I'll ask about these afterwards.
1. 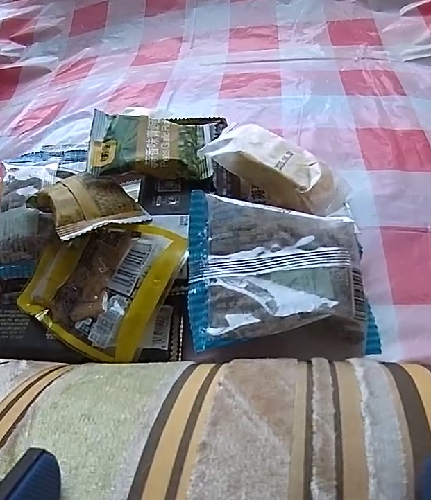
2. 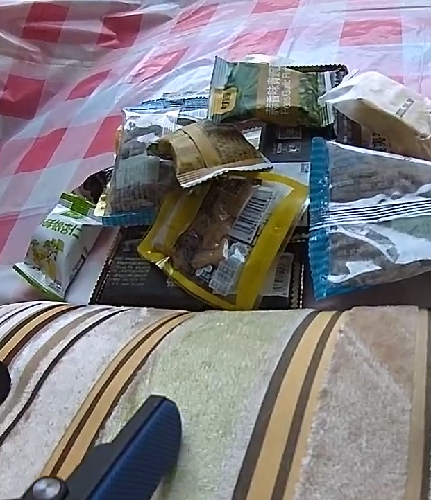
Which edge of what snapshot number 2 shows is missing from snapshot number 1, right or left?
left
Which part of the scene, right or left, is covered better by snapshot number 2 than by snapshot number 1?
left
